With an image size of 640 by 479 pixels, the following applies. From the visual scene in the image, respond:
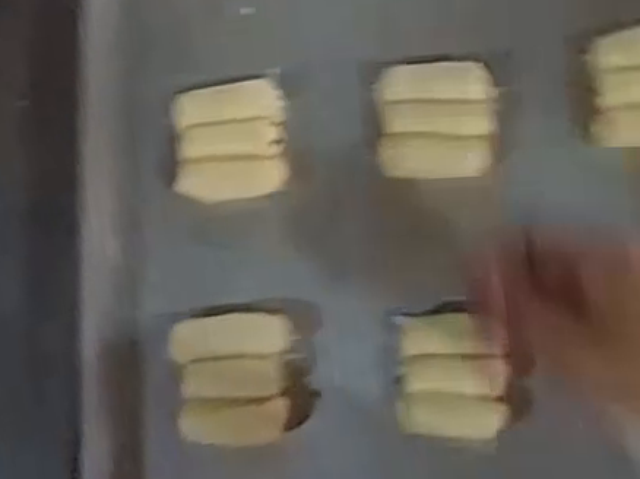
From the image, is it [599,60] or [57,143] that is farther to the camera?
[57,143]

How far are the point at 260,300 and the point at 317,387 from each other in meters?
0.07

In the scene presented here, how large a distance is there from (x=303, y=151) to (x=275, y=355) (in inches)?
5.56

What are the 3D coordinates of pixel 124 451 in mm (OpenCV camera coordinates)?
(-126, 138, 609)

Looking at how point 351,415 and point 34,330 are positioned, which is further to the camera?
point 34,330

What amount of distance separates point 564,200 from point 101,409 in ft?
1.12

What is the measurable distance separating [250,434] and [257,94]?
0.22 m

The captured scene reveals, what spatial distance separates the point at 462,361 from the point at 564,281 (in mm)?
145

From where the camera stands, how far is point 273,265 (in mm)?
619

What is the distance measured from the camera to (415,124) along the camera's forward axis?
0.63 metres

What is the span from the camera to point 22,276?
68.6 centimetres

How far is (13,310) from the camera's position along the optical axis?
2.247 feet

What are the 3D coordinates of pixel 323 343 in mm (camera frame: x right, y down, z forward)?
(2, 67, 607)

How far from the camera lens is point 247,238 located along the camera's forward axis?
624 mm

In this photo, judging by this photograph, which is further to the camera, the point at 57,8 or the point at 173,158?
the point at 57,8

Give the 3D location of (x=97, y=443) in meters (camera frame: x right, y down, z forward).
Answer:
(-0.143, 0.131, 0.603)

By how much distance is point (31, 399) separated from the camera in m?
0.68

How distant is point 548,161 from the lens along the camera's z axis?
668 mm

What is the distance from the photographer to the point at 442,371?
0.58 metres

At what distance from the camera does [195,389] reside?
0.60 meters

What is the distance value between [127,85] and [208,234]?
11.4cm
